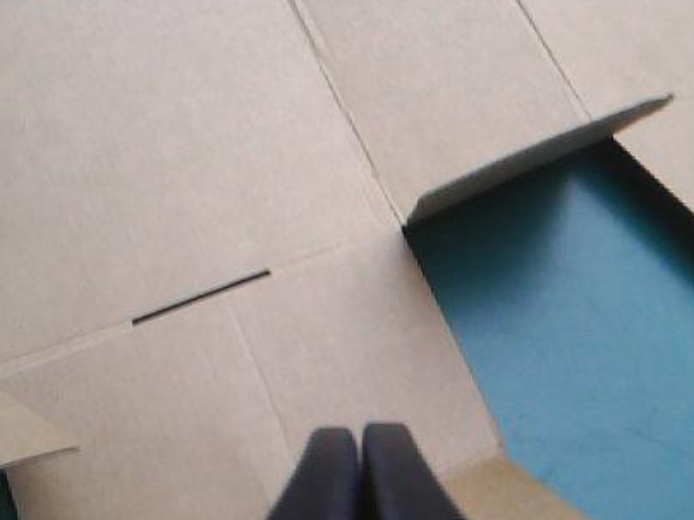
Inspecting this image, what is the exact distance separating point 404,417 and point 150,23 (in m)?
0.204

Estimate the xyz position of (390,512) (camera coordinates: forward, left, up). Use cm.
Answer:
(9.1, -0.5, -2.7)

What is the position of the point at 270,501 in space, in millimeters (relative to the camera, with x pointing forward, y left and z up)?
(311, 28, -89)

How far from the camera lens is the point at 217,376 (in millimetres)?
325

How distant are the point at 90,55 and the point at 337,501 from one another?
0.315 meters

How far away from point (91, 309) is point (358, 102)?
0.143 metres

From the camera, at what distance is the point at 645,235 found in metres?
0.362

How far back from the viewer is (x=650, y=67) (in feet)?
1.282

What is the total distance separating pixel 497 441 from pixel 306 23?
20.1cm

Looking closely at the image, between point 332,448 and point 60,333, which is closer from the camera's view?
point 332,448

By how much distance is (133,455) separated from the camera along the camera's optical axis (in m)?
0.312

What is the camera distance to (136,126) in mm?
357

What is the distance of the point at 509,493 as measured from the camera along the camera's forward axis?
0.298m

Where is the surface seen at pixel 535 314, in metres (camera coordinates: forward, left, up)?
(0.347, -0.077, -0.023)

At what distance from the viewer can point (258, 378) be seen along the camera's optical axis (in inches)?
12.85

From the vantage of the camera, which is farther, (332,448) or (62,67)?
(62,67)

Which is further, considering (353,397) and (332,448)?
(353,397)

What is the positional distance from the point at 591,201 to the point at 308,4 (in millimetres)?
154

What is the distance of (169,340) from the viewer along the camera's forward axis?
32.8 cm

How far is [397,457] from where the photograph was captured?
0.341 ft

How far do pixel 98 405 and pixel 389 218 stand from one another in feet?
0.446
